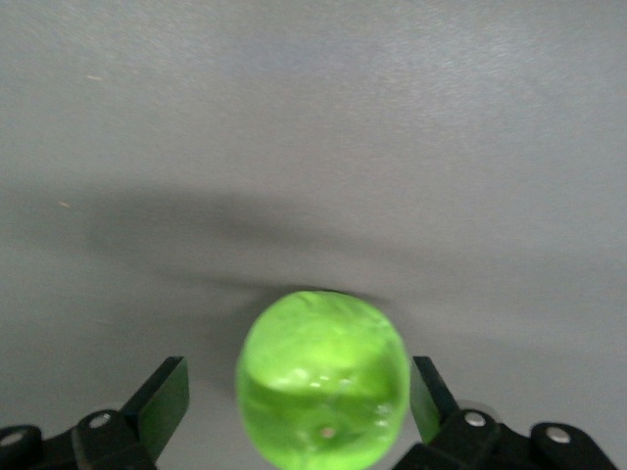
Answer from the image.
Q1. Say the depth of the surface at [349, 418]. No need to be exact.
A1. about 0.13 metres

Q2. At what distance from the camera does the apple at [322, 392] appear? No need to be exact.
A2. about 0.13 metres

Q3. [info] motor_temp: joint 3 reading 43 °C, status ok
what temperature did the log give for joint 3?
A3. the log gave 43 °C for joint 3.

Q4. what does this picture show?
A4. a glossy green round object between the black fingers of a gripper, over a plain grey surface.

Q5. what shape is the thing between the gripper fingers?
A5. roundish, like an apple

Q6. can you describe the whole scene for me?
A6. a shiny bright green, apple-like object sits between two black gripper fingers, close to the right one. the surface behind it is plain grey with soft shadows and a couple of tiny specks. the gripper's fingers have visible silver screws and reach in from the bottom corners.

